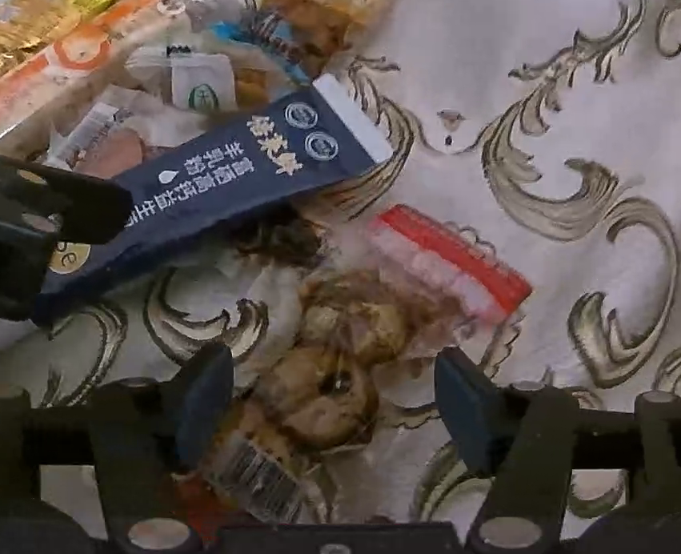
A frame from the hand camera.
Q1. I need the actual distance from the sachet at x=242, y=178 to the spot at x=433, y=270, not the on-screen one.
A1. Roughly 7.0 cm

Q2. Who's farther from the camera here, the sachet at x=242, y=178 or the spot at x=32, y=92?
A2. The spot at x=32, y=92

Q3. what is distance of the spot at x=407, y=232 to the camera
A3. Roughly 19.8 cm

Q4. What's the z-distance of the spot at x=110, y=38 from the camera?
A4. Roughly 25.0 cm

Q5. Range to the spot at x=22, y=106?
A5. Roughly 22.8 cm

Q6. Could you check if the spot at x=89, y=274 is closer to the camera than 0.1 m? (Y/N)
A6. N

